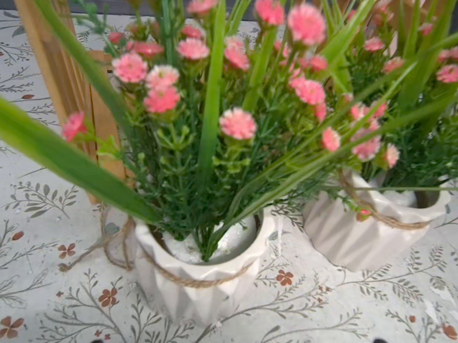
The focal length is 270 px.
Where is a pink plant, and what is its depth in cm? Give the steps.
Location: (238, 122)
Endpoints: (222, 115), (255, 132)
Size in the image = sqrt((255 - 222)**2 + (132 - 115)**2) = 37 px
Physical size ~ 1.0 cm
Depth = focal length * physical size / size in the image = 270 * 1.0 / 37 = 7.3 cm
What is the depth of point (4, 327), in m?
0.168
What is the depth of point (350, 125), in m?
0.104
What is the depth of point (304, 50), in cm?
7.3
